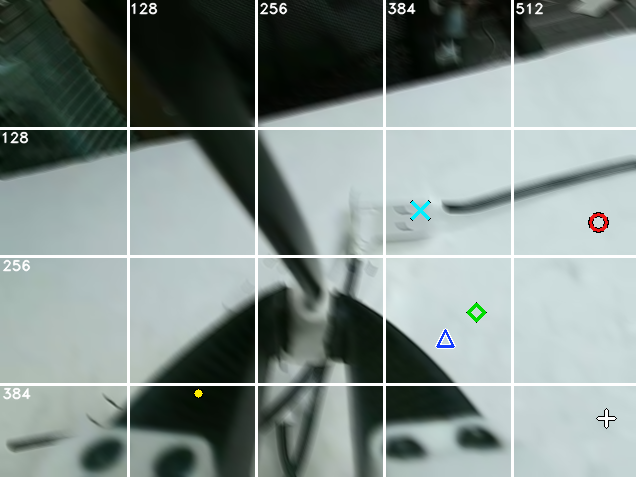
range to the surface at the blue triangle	23.8 centimetres
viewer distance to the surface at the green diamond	24.3 centimetres
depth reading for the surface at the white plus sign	19.2 centimetres
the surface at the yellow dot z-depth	9.2 centimetres
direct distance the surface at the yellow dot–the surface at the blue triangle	17.5 centimetres
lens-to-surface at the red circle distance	25.6 centimetres
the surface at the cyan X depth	27.3 centimetres
